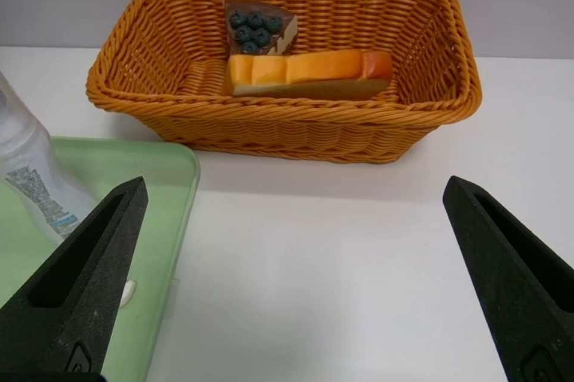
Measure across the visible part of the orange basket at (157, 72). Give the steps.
Real span ≈ 29.5 cm
Edge pixels: (89, 75), (477, 75)
Span in pixels = 477 - 89 = 388 px
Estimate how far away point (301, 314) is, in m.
0.276
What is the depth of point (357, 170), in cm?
35.0
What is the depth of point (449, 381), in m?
0.245
